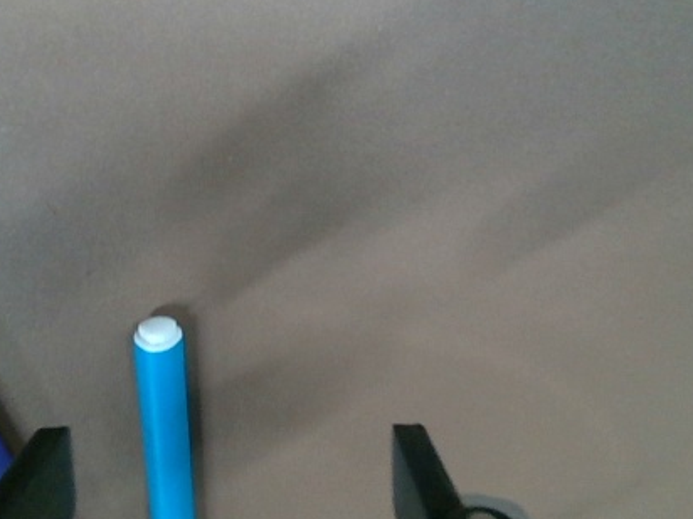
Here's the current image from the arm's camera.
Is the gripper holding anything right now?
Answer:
No, its dark fingers are apart and nothing appears to be held between them.
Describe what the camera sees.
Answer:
A plain grayish-brown surface with soft shadows fills most of the view. A bright blue cylindrical object with a white end is at the lower left, and dark gripper fingers show along the bottom edge. A bit of something darker blue is also visible at the far left edge.
What depth does the camera see the point at (x=436, y=130) at? No need to be exact. Don't use digits.
Answer:
Eight inches
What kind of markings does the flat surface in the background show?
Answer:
Soft, blurry darker patches and streaks
Guess how far the spot near (x=165, y=452) is from the lens. No need to be exact. Don't use digits.
Answer:
Eight inches
